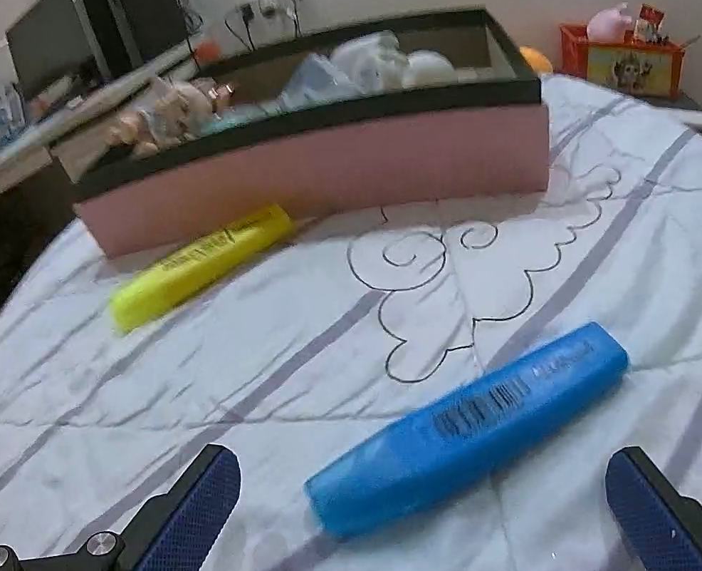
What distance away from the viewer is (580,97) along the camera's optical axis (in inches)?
10.44

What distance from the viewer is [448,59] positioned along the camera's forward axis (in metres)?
0.353

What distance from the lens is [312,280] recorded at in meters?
0.190

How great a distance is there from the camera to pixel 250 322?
0.595 ft

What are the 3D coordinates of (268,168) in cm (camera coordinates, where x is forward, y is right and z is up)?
(21.4, -4.3, 5.9)

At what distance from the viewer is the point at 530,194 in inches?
7.75

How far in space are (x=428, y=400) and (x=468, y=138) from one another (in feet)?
0.394

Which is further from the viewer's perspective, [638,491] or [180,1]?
[180,1]

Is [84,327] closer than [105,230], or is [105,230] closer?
[84,327]

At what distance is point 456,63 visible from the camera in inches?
13.89

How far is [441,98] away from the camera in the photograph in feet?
0.584

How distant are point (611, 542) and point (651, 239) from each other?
0.420 ft

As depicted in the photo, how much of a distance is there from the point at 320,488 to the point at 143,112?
26.5cm

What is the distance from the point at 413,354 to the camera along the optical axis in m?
0.148

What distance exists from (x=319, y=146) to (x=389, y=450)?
14.6cm

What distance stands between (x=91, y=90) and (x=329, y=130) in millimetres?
1351

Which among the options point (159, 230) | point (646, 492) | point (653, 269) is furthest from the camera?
point (159, 230)

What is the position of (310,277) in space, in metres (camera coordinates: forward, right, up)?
(0.192, -0.018, 0.004)

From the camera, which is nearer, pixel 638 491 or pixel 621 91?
pixel 638 491

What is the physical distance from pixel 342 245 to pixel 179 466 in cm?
11.8

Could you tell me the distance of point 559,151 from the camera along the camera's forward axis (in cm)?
21.8

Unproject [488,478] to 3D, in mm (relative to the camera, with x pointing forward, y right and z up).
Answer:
(109, 37, -53)

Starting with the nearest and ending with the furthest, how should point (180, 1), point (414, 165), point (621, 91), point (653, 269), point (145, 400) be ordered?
1. point (653, 269)
2. point (145, 400)
3. point (414, 165)
4. point (621, 91)
5. point (180, 1)
